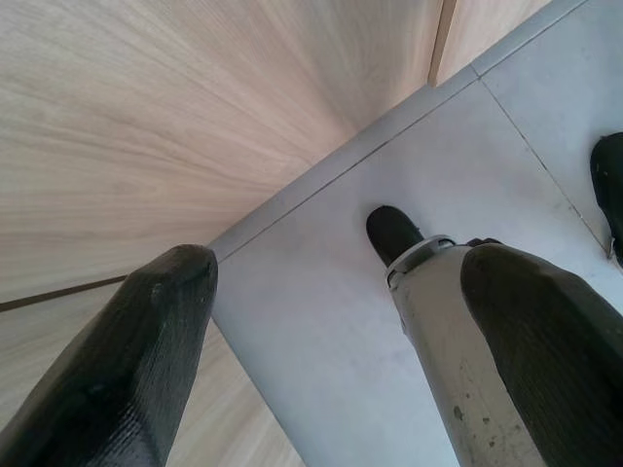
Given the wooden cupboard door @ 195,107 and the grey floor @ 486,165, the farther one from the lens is the grey floor.
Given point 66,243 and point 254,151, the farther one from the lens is point 254,151.
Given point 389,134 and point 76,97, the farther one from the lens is point 389,134.
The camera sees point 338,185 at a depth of 25 inches.
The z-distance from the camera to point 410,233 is 22 inches.
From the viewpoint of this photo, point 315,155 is 22 inches away.
